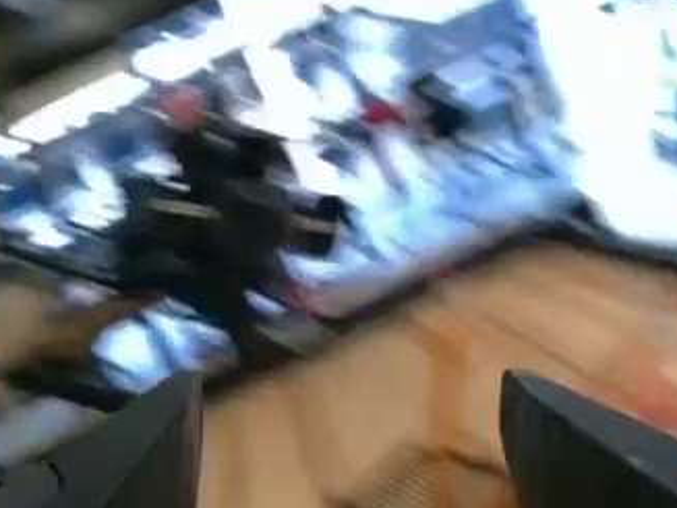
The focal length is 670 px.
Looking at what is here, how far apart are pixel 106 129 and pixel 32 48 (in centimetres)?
42.1

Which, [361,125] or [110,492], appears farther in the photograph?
[361,125]

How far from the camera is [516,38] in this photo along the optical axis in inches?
140.44

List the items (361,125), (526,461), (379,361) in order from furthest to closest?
(361,125), (379,361), (526,461)

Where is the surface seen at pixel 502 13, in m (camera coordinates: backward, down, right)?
(-3.523, -1.216, 0.824)

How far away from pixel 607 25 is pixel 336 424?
3.69m

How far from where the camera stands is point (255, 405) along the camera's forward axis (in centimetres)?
70.3

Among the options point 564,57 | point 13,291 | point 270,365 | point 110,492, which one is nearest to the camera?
point 110,492

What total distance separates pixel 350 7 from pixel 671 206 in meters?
1.86

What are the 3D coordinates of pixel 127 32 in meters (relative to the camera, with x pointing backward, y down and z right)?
(-2.834, -0.932, -0.891)

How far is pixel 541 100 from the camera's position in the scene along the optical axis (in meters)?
3.67

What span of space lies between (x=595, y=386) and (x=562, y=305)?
156mm

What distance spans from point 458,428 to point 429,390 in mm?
75

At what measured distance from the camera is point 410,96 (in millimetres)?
3409

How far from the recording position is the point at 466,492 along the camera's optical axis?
276 millimetres

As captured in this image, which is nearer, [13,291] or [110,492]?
[110,492]

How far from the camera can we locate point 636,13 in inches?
146.25

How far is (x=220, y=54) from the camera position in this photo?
3.03 m

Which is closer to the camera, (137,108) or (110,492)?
(110,492)

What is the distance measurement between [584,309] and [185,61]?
105.13 inches

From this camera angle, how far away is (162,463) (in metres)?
0.08

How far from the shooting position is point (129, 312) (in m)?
0.62

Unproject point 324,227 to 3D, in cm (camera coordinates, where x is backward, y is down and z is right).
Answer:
(-62.2, -2.4, -1.4)
